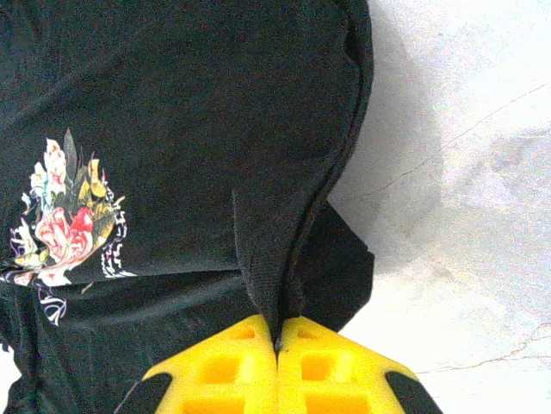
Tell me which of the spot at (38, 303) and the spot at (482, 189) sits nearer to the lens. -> The spot at (482, 189)
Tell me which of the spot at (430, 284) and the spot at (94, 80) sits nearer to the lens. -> The spot at (430, 284)
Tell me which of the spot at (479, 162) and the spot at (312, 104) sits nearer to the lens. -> The spot at (479, 162)
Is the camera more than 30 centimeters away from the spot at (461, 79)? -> No
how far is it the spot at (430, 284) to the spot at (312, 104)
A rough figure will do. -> 10 centimeters
